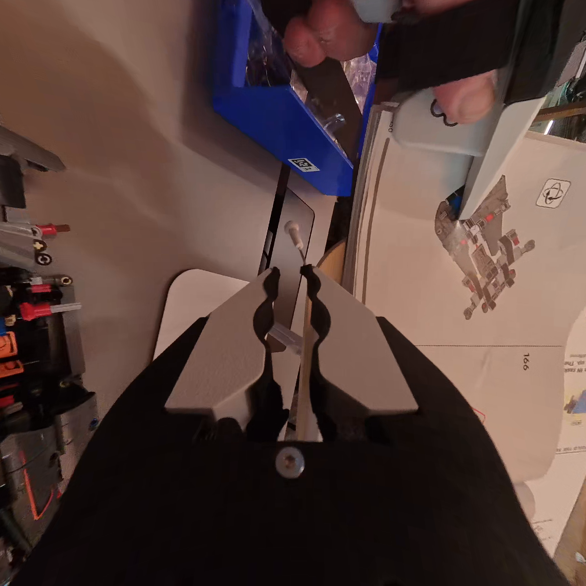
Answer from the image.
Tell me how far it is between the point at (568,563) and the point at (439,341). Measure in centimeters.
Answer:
~735.3 centimeters
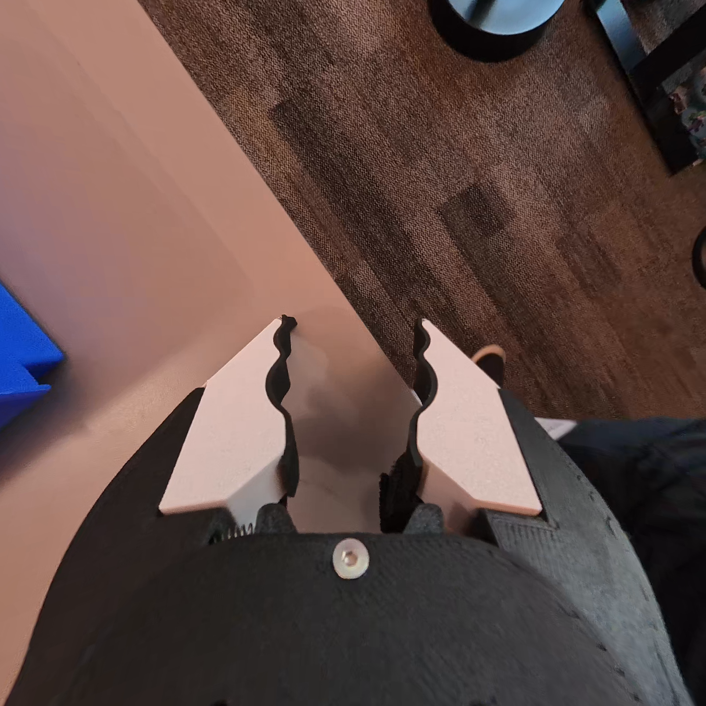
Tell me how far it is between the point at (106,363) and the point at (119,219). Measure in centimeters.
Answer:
~7.2 centimeters
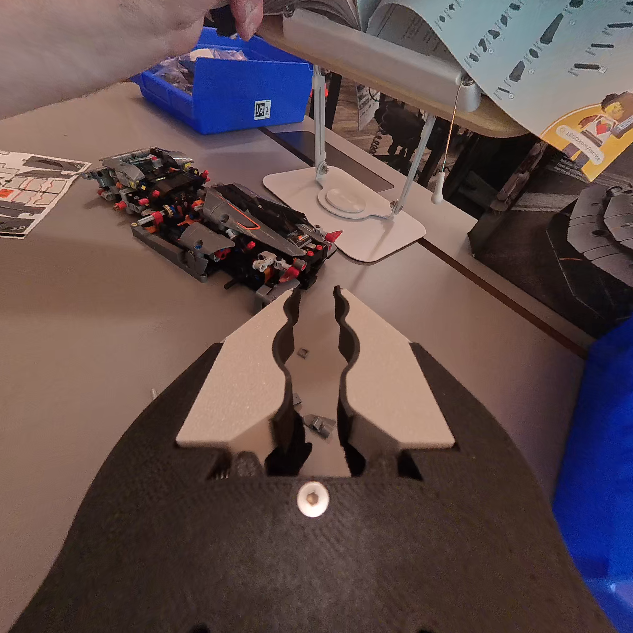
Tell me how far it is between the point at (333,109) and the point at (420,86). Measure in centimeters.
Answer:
~229.2 centimeters
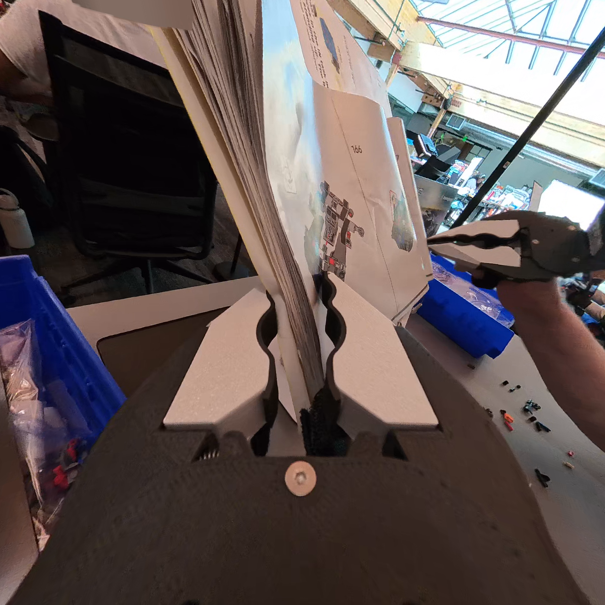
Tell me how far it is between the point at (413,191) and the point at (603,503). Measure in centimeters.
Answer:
~57.3 centimeters
